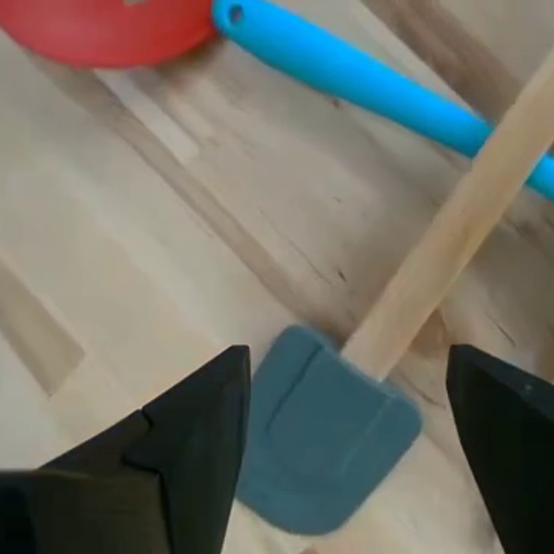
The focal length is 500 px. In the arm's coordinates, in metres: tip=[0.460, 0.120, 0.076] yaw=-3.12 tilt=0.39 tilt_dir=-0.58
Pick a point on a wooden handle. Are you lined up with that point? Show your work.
Wooden handle: pixel (428, 277)
Spot straight below the gripper: (400, 310)
Error right in the picture ≈ 0.008 m
Error up in the picture ≈ 0.012 m
Picture right, in the arm's axes = (cos(yaw), sin(yaw)) = (cos(-3.12), sin(-3.12)) = (-1.000, -0.022)
Picture up, in the arm's axes = (-sin(yaw), cos(yaw)) = (0.022, -1.000)
Move = error right · picture right + error up · picture up = 0.008 · (-1.000, -0.022) + 0.012 · (0.022, -1.000) = (-0.008, -0.012) m
New position = tip + move = (0.460, 0.120) + (-0.008, -0.012) = (0.452, 0.108) m
Distance to move = √((-0.008)² + (-0.012)²) = 0.014 m
Lined up (within 0.02 m)? 0.014 < 0.02, so yes
